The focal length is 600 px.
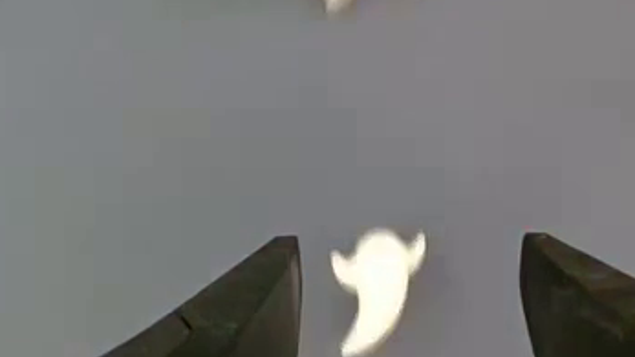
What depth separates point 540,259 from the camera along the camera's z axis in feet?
0.316

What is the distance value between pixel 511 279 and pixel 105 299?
110 millimetres

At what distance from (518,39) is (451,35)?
0.73 inches

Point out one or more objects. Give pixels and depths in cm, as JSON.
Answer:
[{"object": "white ghost-like trinket", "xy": [376, 286], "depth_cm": 15.7}]

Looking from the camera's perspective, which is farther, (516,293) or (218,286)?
(516,293)

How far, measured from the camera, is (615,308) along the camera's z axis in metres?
0.074

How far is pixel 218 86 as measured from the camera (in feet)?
0.522

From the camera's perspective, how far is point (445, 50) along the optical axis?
15.8cm

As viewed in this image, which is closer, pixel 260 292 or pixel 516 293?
pixel 260 292

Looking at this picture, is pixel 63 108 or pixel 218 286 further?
pixel 63 108

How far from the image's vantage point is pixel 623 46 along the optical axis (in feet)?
0.518

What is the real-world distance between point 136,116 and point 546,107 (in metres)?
0.110

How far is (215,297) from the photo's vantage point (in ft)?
0.267

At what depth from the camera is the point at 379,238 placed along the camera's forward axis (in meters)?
0.159

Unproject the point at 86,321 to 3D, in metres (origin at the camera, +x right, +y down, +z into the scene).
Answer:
(-0.061, 0.038, 0.164)

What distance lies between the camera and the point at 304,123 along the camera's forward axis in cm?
16.0

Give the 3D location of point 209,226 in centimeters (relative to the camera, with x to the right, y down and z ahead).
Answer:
(-2.9, 1.3, 16.2)

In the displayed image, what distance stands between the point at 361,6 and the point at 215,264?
0.079m
